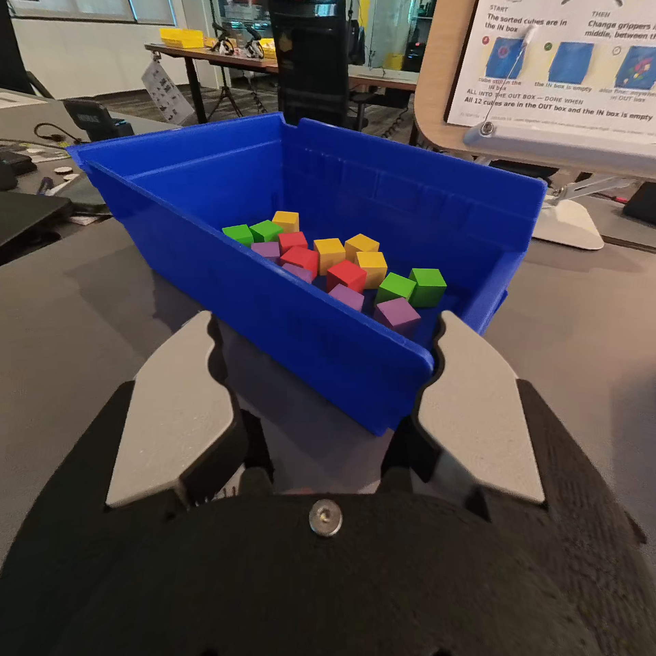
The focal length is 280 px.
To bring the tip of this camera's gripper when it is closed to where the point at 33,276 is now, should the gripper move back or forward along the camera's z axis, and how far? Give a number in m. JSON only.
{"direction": "forward", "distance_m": 0.109}

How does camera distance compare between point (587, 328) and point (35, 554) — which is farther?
point (587, 328)

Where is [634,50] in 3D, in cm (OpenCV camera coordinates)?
(27.5, -24.9, 24.7)

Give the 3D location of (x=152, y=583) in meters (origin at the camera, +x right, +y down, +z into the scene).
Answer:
(-0.027, 0.039, 0.042)

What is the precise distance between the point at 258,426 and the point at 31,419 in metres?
0.136

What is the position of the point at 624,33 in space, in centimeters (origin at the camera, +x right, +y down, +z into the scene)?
(26.4, -26.3, 24.5)

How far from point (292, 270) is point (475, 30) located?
0.963ft

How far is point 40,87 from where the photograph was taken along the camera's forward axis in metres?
2.369

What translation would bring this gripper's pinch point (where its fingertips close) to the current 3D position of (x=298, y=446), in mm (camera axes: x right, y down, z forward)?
(-17, 81, 22)

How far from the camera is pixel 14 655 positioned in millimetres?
39

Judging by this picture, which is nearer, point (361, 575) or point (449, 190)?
point (361, 575)

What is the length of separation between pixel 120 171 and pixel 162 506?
0.266m

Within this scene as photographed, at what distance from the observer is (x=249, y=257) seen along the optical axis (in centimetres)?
12.9

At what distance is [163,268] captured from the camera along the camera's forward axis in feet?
0.774

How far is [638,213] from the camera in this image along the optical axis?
416mm

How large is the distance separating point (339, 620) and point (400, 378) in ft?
0.267

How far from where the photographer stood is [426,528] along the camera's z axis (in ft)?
0.157

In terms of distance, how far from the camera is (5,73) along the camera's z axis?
1284mm

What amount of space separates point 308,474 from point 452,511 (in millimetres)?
121

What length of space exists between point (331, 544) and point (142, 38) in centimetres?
650.9

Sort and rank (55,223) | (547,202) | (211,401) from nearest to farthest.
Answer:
(211,401) < (55,223) < (547,202)

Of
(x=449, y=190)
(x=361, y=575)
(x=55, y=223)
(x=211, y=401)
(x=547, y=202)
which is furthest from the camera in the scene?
(x=547, y=202)

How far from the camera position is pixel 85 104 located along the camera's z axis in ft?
1.611

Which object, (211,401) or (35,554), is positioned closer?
(35,554)

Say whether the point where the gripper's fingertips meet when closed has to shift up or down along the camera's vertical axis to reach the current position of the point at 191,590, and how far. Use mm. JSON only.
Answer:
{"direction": "down", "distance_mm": 49}

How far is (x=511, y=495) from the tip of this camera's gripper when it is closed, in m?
0.105

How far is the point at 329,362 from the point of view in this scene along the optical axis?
145mm
